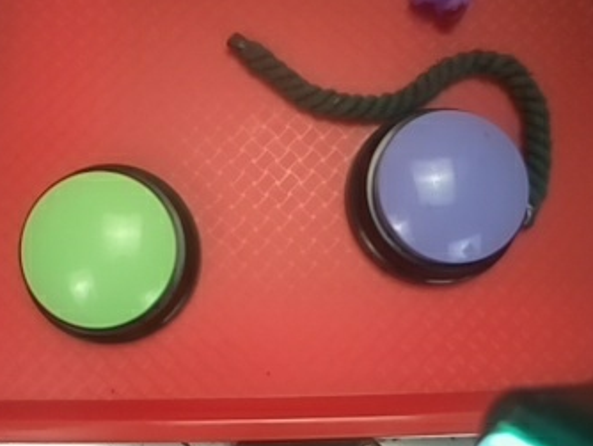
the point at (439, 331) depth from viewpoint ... 11.7 inches.
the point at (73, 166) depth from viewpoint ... 11.8 inches.
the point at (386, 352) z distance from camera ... 11.6 inches.
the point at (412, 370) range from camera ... 11.6 inches.
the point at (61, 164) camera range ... 11.8 inches.
